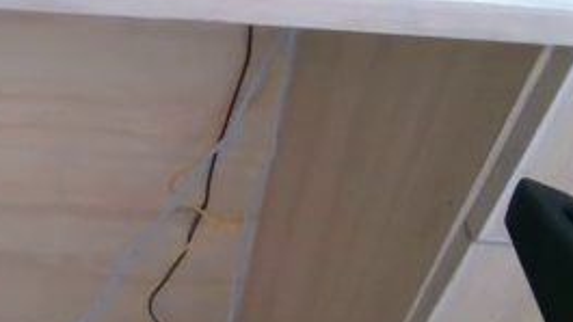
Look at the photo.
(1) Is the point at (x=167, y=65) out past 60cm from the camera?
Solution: yes
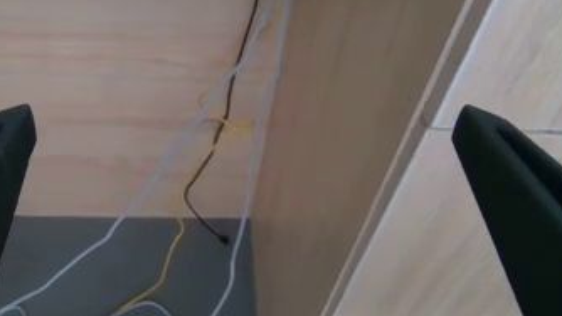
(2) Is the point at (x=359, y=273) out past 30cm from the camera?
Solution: yes
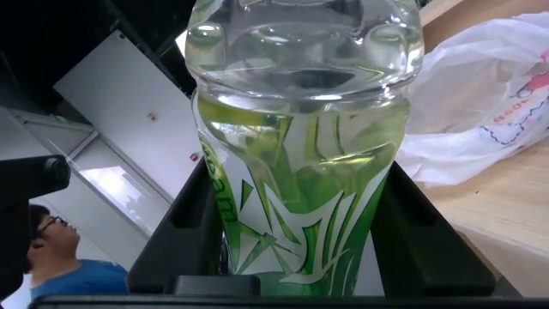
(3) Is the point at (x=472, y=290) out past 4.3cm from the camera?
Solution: yes
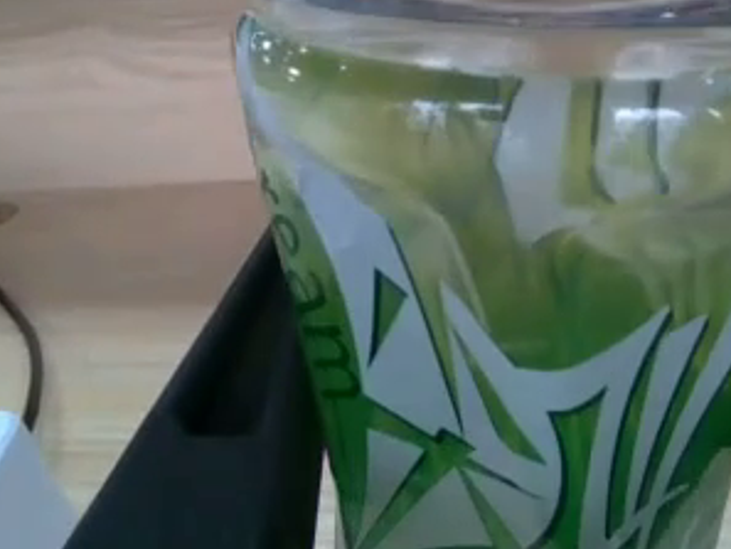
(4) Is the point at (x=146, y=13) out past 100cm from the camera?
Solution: no
